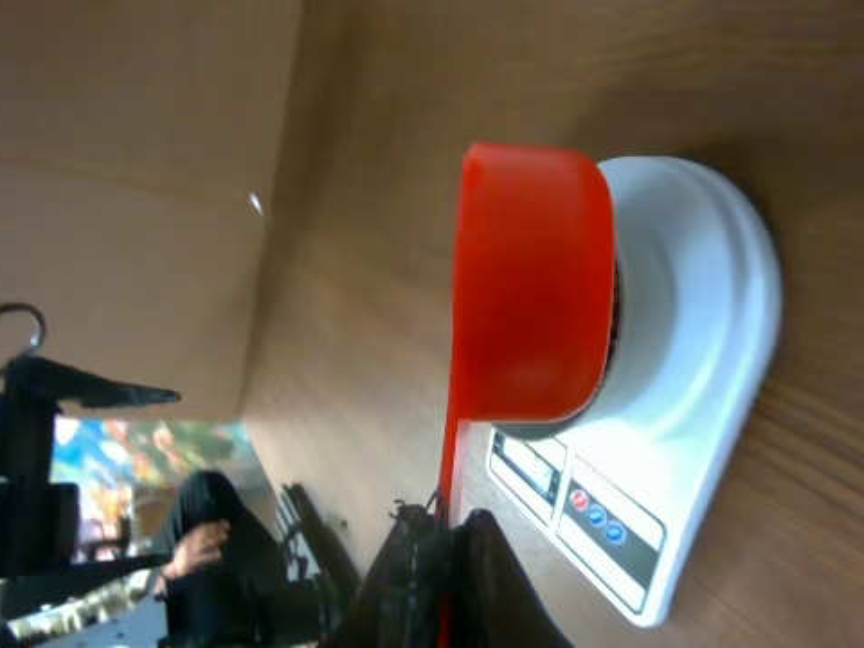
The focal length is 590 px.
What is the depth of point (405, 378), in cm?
54.4
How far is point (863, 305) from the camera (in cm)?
23.1
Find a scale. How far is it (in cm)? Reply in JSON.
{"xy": [609, 474], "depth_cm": 30.4}
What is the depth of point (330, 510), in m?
0.676
